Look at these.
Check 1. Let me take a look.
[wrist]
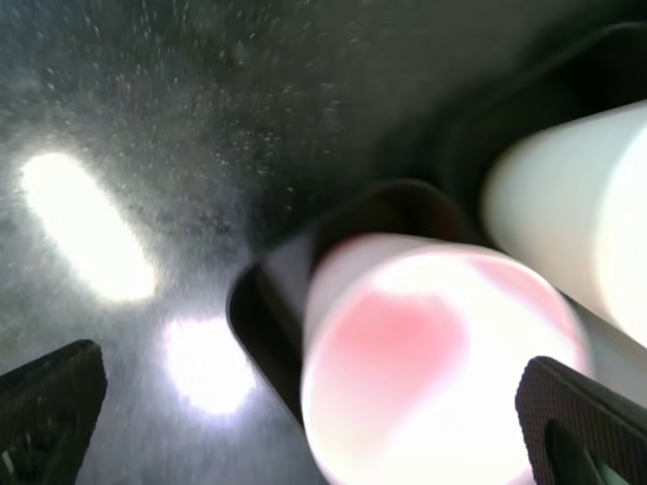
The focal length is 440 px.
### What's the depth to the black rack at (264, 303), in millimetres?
187 millimetres

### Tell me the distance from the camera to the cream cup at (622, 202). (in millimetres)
122 millimetres

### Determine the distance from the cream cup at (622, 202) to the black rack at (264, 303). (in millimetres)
129 millimetres

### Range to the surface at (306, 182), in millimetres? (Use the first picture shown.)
188 millimetres

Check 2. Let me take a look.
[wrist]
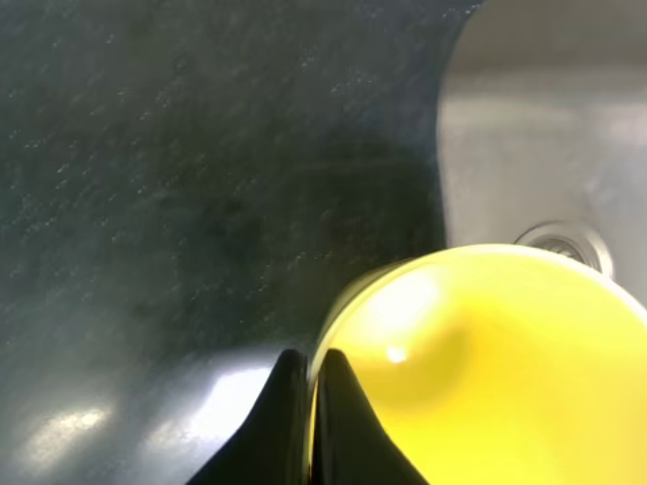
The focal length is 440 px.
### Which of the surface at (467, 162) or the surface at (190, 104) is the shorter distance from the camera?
The surface at (190, 104)

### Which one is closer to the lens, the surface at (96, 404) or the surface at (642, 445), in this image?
The surface at (642, 445)

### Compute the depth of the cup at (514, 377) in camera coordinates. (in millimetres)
129 millimetres

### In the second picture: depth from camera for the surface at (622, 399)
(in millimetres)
103 millimetres

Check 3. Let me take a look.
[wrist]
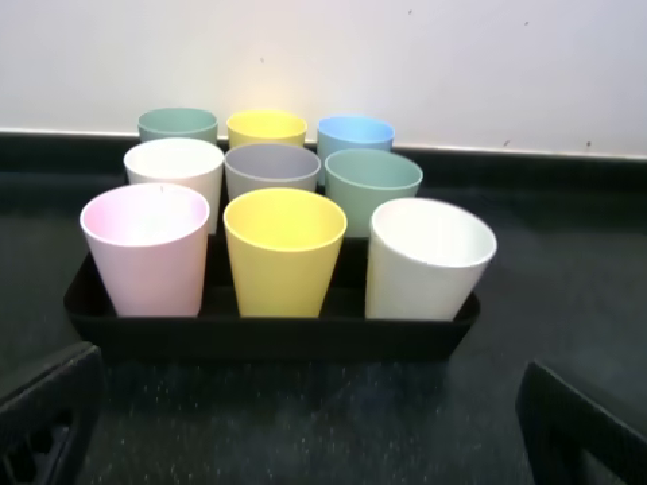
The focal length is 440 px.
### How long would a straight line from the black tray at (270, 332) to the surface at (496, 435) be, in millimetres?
144 millimetres

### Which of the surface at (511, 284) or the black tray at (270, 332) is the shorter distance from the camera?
The black tray at (270, 332)

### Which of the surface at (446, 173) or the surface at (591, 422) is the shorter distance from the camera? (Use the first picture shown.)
The surface at (591, 422)

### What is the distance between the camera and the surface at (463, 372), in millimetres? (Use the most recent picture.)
297 millimetres

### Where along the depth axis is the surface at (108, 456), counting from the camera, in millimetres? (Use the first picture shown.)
192 millimetres

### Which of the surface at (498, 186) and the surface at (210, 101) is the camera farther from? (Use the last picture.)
The surface at (498, 186)

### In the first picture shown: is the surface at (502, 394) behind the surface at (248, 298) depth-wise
No

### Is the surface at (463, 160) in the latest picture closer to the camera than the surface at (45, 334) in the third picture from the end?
No

